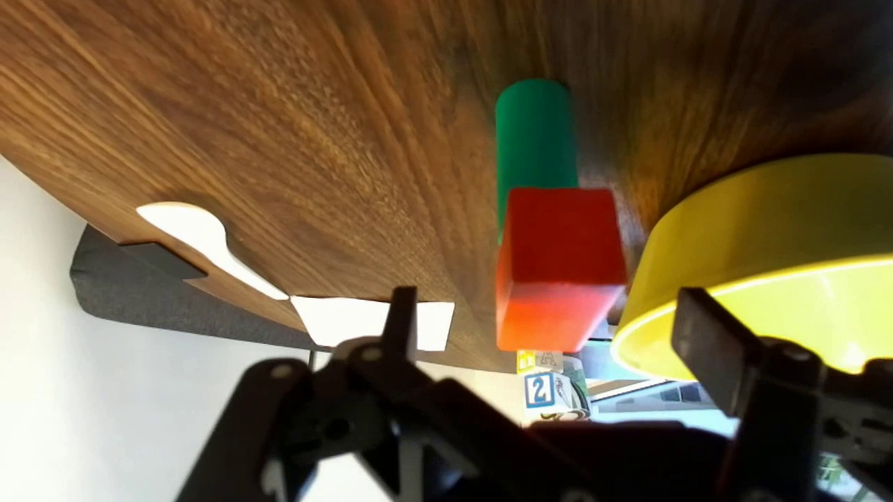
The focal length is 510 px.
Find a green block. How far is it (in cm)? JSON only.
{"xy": [536, 139], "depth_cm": 17.4}
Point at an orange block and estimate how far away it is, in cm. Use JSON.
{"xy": [561, 244], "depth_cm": 14.4}
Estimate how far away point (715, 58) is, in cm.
17.8
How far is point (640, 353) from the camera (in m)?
0.293
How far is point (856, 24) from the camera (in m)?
0.165
